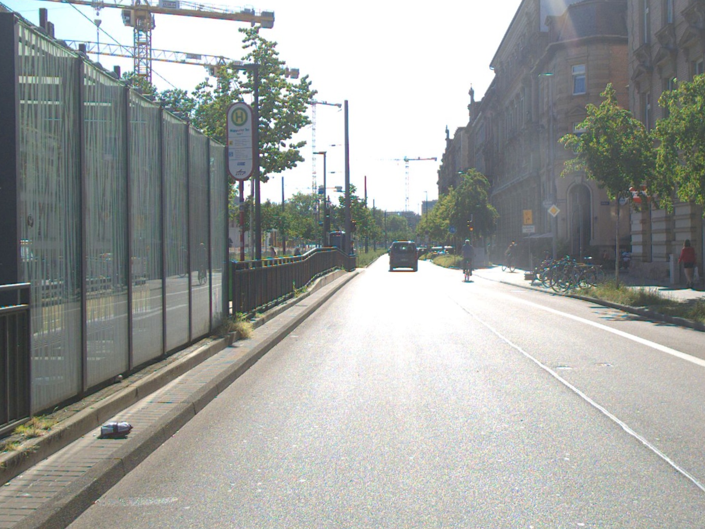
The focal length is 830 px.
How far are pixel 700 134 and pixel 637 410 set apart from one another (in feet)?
32.9

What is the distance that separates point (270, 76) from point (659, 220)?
763 inches

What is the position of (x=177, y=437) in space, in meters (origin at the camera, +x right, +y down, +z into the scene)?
(-1.39, 1.31, 6.74)

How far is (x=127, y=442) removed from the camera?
6.08m

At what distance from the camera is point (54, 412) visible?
6333 mm

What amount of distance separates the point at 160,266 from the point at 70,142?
2620 millimetres

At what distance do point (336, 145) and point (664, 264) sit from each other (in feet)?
78.3

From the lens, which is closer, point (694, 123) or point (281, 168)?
point (694, 123)

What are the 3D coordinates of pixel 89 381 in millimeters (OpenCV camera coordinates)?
(-2139, 910, 6962)

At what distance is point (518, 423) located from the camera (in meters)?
7.20

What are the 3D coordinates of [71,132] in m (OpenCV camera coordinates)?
(-2.20, -1.00, 6.68)

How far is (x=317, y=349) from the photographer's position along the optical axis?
40.6ft

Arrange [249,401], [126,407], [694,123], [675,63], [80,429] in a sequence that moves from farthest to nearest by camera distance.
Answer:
[675,63], [694,123], [249,401], [126,407], [80,429]

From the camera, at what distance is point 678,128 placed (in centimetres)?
1528

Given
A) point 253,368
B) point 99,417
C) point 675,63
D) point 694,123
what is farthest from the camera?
point 675,63

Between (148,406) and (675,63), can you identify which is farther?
(675,63)

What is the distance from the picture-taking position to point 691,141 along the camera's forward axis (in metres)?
16.1

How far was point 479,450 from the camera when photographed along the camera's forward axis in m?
6.25

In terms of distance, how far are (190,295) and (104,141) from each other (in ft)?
10.8

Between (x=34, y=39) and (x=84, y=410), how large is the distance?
2630mm

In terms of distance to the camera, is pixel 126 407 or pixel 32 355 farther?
pixel 126 407

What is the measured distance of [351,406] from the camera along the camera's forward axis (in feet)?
26.2

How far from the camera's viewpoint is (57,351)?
648 cm
